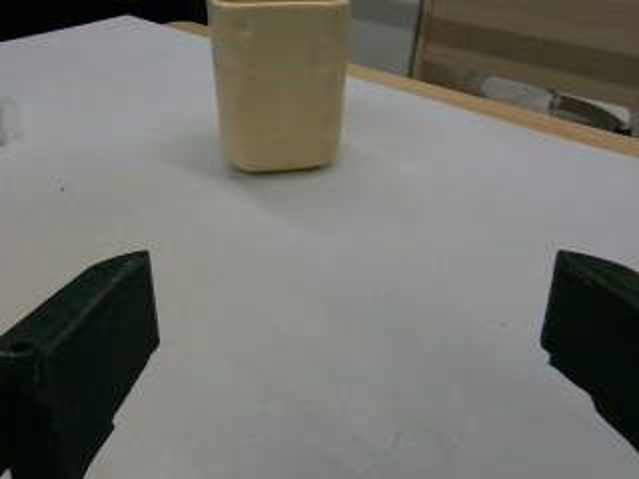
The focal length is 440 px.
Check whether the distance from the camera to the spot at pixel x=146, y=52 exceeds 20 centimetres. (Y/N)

Y

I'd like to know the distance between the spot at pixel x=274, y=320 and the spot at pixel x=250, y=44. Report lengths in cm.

15

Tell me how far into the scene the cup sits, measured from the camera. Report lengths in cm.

26

